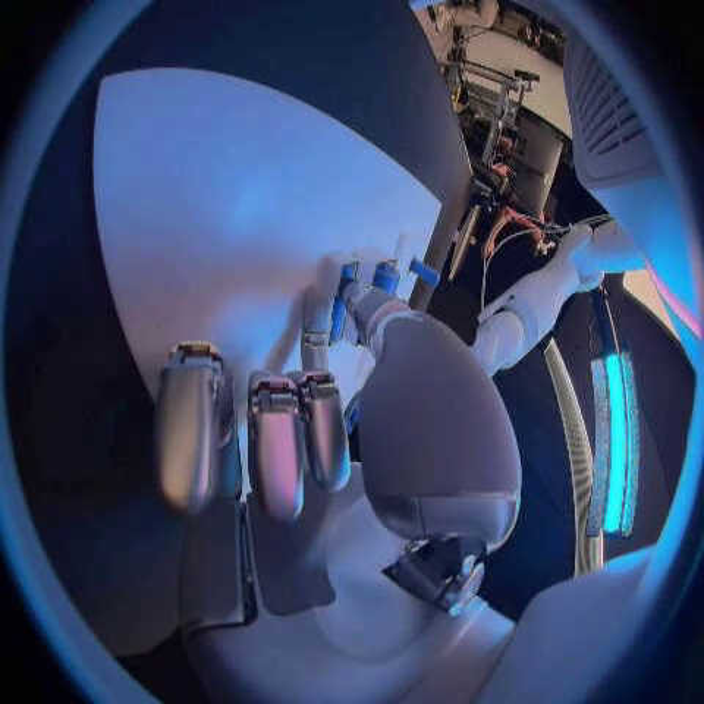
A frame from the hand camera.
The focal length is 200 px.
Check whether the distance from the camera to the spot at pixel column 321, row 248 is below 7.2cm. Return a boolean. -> false
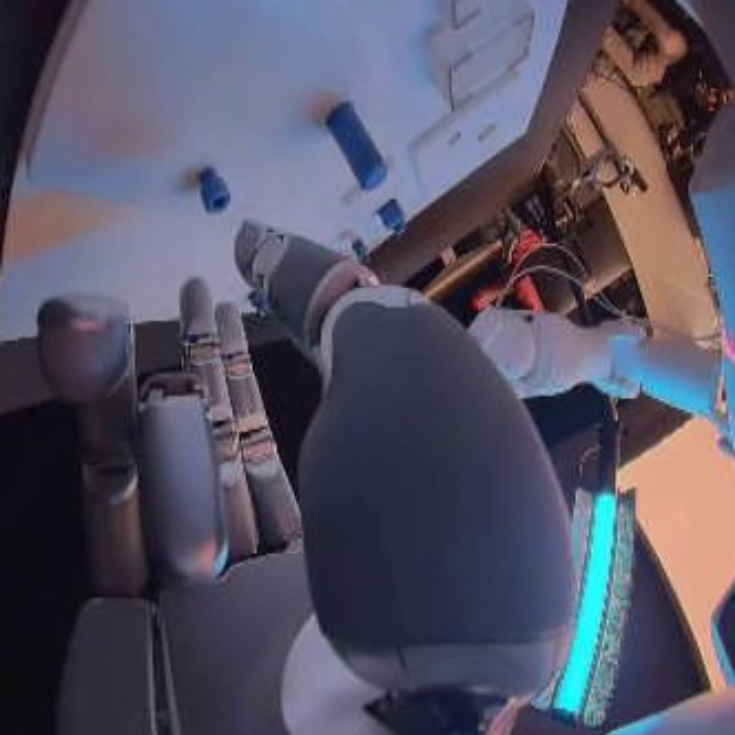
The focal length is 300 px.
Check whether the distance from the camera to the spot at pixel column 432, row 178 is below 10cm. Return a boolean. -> false
